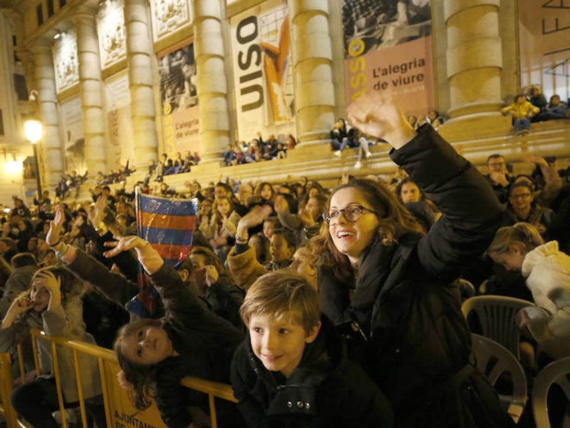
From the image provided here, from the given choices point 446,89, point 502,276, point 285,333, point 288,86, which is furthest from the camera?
point 288,86

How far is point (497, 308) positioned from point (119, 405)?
2621 millimetres

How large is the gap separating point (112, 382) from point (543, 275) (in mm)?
2628

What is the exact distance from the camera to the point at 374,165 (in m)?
11.1

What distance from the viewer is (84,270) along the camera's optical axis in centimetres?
264

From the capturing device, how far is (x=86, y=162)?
976 inches

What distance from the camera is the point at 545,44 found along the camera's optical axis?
36.1 feet

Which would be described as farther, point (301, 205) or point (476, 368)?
point (301, 205)

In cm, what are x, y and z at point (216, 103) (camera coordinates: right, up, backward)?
(-300, 476, -1668)

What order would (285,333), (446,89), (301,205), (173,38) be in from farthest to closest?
(173,38) → (446,89) → (301,205) → (285,333)

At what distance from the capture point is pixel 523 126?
944 centimetres

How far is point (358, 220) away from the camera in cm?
156

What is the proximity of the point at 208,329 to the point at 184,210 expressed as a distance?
0.89m

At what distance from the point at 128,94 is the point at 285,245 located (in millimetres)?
21423

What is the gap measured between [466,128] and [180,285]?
9.97 m

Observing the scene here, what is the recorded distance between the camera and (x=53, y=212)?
15771mm

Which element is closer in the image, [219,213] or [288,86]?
[219,213]

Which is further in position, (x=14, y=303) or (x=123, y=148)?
(x=123, y=148)

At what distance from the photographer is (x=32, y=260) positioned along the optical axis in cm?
422

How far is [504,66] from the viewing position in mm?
11259

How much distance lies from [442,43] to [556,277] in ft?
37.6

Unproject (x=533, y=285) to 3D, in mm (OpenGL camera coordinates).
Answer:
(1444, -418, -2386)

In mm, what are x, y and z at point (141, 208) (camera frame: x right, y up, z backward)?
(-996, 38, -2638)
